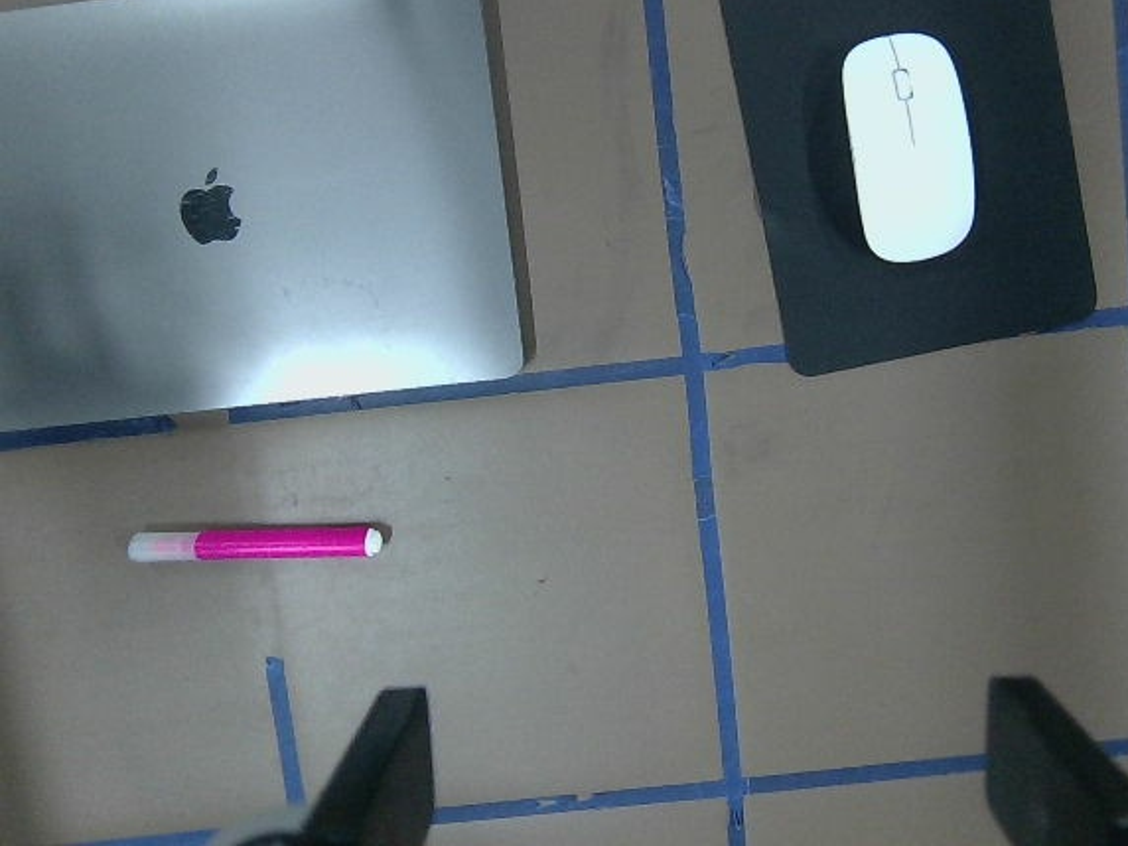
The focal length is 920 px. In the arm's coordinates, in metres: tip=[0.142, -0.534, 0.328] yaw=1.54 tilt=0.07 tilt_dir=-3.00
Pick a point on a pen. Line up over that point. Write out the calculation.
Pen: pixel (253, 541)
Going straight down, the gripper lands at: (667, 453)
Error right in the image ≈ -0.223 m
Error up in the image ≈ -0.042 m
Image right, in the arm's axes = (cos(yaw), sin(yaw)) = (cos(1.54), sin(1.54)) = (0.031, 1.000)
Image up, in the arm's axes = (-sin(yaw), cos(yaw)) = (-1.000, 0.031)
Move = error right × image right + error up × image up = -0.223 × (0.031, 1.000) + (-0.042) × (-1.000, 0.031) = (0.035, -0.224) m
New position = tip + move = (0.142, -0.534) + (0.035, -0.224) = (0.177, -0.758) m
Length of the move = √(0.035² + (-0.224)²) = 0.227 m
Already lined up (within 0.02 m)? 0.227 ≥ 0.02, so no
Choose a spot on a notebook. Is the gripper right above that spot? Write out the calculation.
Notebook: pixel (257, 215)
Going straight down, the gripper lands at: (667, 453)
Error right in the image ≈ -0.212 m
Error up in the image ≈ 0.131 m
Image right, in the arm's axes = (cos(yaw), sin(yaw)) = (cos(1.54), sin(1.54)) = (0.031, 1.000)
Image up, in the arm's axes = (-sin(yaw), cos(yaw)) = (-1.000, 0.031)
Move = error right × image right + error up × image up = -0.212 × (0.031, 1.000) + 0.131 × (-1.000, 0.031) = (-0.138, -0.208) m
New position = tip + move = (0.142, -0.534) + (-0.138, -0.208) = (0.004, -0.742) m
Length of the move = √((-0.138)² + (-0.208)²) = 0.250 m
Lined up (within 0.02 m)? 0.250 ≥ 0.02, so no
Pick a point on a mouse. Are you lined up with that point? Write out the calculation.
Mouse: pixel (906, 146)
Going straight down, the gripper lands at: (667, 453)
Error right in the image ≈ 0.120 m
Error up in the image ≈ 0.154 m
Image right, in the arm's axes = (cos(yaw), sin(yaw)) = (cos(1.54), sin(1.54)) = (0.031, 1.000)
Image up, in the arm's axes = (-sin(yaw), cos(yaw)) = (-1.000, 0.031)
Move = error right × image right + error up × image up = 0.120 × (0.031, 1.000) + 0.154 × (-1.000, 0.031) = (-0.150, 0.125) m
New position = tip + move = (0.142, -0.534) + (-0.150, 0.125) = (-0.008, -0.409) m
Length of the move = √((-0.150)² + 0.125²) = 0.195 m
Lined up (within 0.02 m)? 0.195 ≥ 0.02, so no
